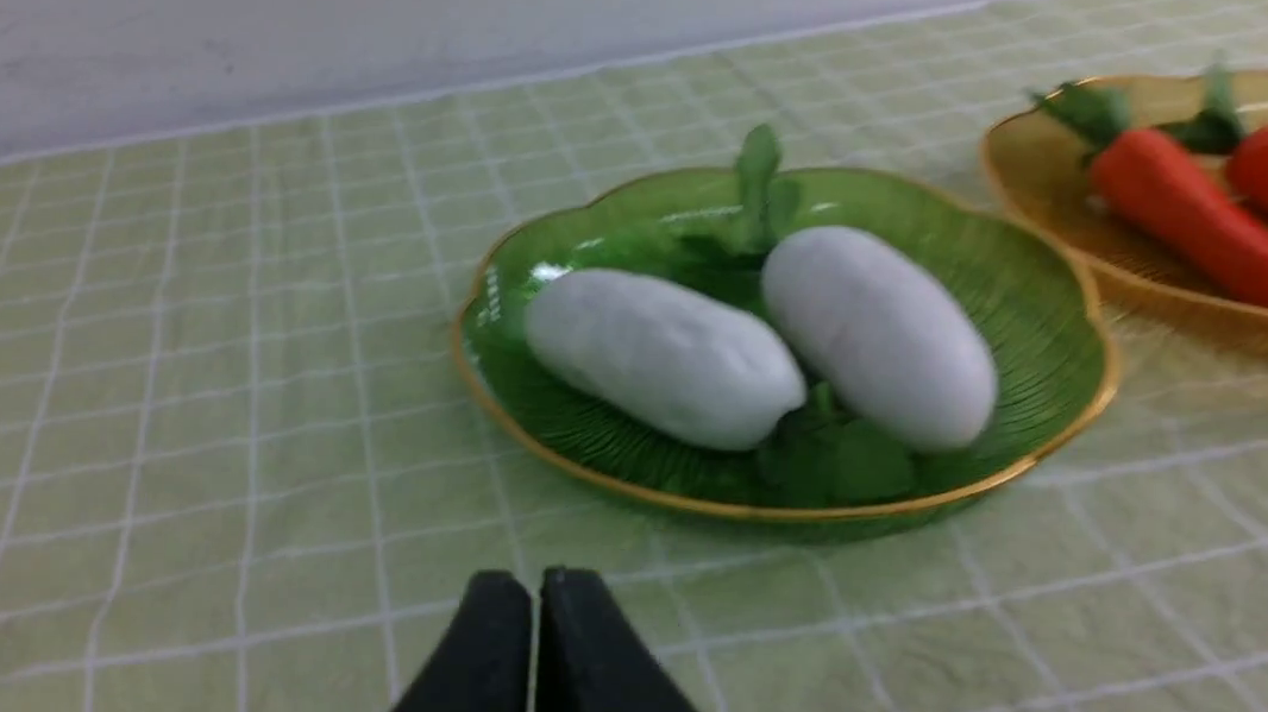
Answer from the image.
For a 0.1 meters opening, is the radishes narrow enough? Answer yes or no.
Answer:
yes
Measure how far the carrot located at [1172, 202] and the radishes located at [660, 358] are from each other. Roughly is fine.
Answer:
approximately 0.26 meters
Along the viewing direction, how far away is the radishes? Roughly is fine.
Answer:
approximately 0.39 meters
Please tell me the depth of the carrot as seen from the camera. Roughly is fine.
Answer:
approximately 0.48 meters
